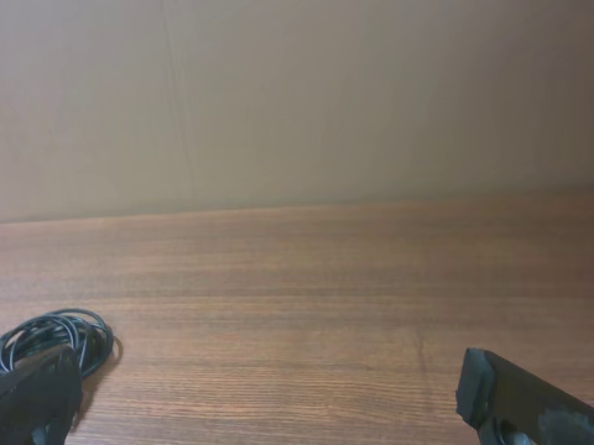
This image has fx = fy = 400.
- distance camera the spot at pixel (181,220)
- 62.4 cm.
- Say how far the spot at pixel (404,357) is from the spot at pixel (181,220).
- 41.1 cm.
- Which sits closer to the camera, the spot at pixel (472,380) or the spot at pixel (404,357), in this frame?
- The spot at pixel (472,380).
